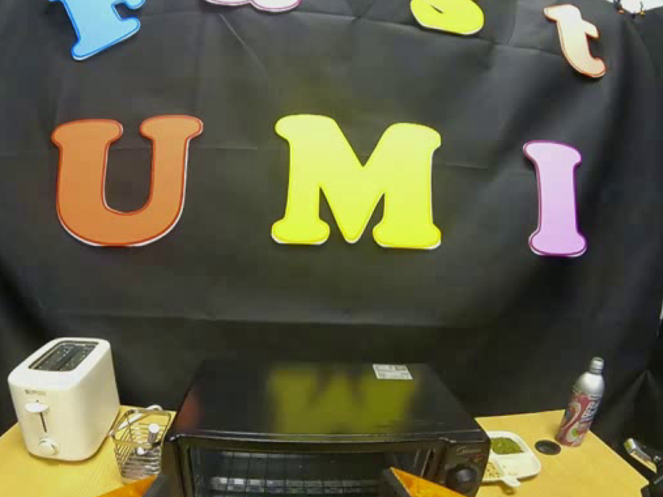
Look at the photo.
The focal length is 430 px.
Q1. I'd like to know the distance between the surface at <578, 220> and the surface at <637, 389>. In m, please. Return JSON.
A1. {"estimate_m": 0.521}

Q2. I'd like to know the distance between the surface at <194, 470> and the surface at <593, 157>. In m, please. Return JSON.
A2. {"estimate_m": 0.999}

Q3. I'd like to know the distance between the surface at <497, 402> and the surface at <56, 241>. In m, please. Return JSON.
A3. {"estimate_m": 0.977}

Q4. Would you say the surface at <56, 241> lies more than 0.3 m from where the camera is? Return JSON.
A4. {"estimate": true}

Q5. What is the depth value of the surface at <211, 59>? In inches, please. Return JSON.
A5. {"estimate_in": 28.2}

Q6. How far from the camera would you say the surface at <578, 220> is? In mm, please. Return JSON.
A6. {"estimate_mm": 805}

